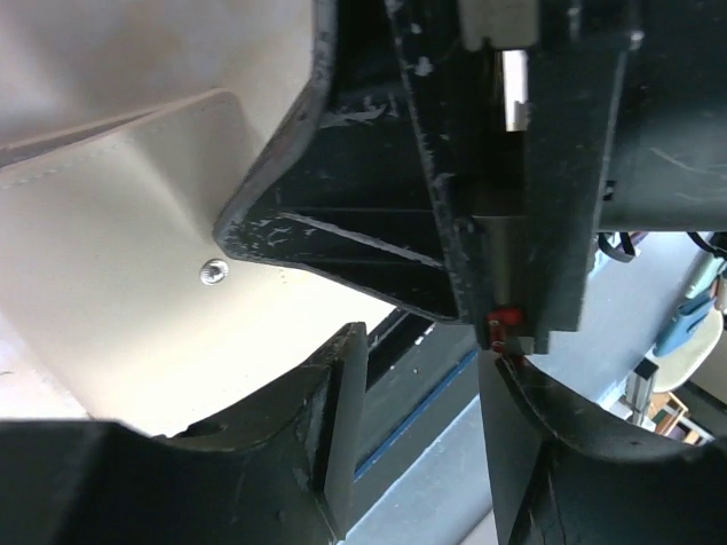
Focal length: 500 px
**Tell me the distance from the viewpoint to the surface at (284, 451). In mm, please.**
Around 65 millimetres.

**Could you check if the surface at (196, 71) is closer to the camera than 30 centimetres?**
Yes.

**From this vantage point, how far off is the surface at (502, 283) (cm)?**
Around 9.4 centimetres.

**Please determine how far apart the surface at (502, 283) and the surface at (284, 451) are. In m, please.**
Around 0.051 metres.

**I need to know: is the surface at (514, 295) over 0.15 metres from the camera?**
No.

